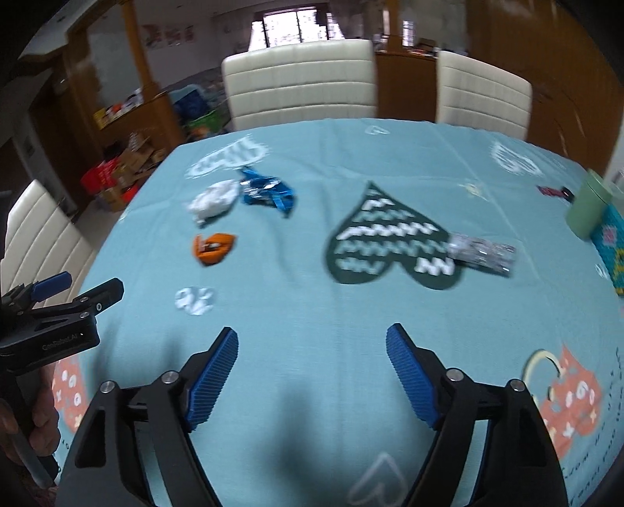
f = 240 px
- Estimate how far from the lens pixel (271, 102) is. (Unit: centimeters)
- About 52.6 centimeters.
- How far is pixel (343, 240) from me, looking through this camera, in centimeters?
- About 24.5 centimeters.
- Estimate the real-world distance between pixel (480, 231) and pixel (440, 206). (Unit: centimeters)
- About 6.0 centimeters.
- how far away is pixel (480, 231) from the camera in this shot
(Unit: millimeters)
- About 235 millimeters.
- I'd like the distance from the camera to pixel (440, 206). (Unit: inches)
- About 10.4 inches.
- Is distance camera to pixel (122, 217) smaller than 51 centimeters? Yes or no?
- Yes.
